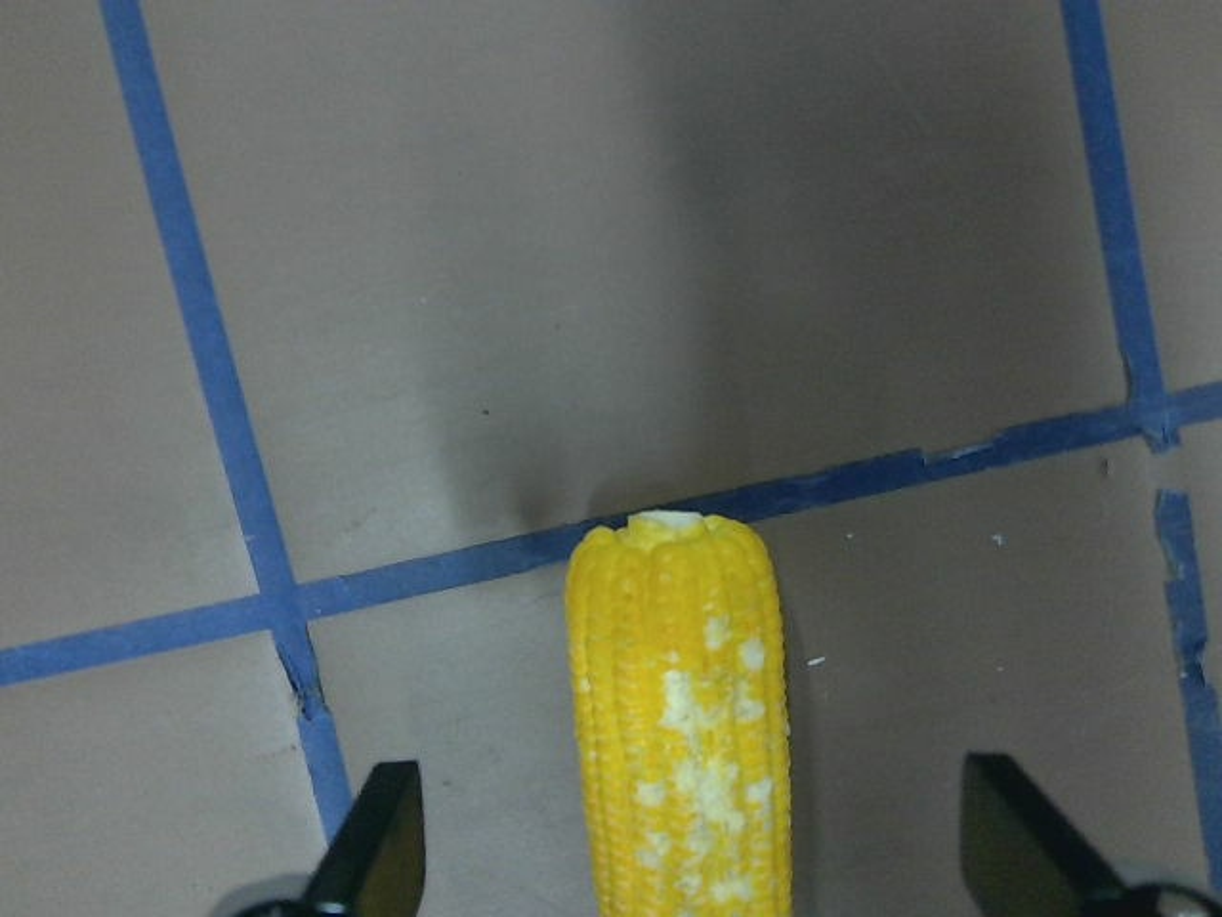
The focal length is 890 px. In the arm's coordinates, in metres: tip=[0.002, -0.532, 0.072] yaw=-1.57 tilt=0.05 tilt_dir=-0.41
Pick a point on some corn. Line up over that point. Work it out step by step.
Corn: at (676, 658)
Going straight down, the gripper lands at: (672, 719)
Offset right in the image: about 0.001 m
Offset up in the image: about 0.014 m
Image right, in the arm's axes = (cos(yaw), sin(yaw)) = (cos(-1.57), sin(-1.57)) = (0.001, -1.000)
Image up, in the arm's axes = (-sin(yaw), cos(yaw)) = (1.000, 0.001)
Move = offset right * image right + offset up * image up = 0.001 * (0.001, -1.000) + 0.014 * (1.000, 0.001) = (0.014, -0.001) m
Target = tip + move = (0.002, -0.532) + (0.014, -0.001) = (0.016, -0.533) m
Length of the move = sqrt(0.014^2 + (-0.001)^2) = 0.014 m
Already lined up (within 0.02 m)? 0.014 < 0.02, so yes
